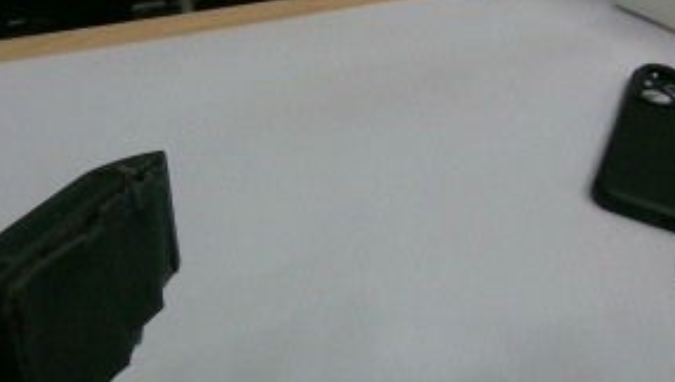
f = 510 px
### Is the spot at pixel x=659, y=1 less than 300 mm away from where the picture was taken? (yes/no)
no

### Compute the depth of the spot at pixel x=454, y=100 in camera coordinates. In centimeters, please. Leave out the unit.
32.4

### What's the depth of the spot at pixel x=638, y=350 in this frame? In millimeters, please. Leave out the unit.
185

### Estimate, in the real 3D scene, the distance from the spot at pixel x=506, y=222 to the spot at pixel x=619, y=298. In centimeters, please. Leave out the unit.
5.8

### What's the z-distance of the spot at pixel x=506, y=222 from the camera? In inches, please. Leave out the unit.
9.4

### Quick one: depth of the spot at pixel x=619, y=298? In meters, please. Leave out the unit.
0.203

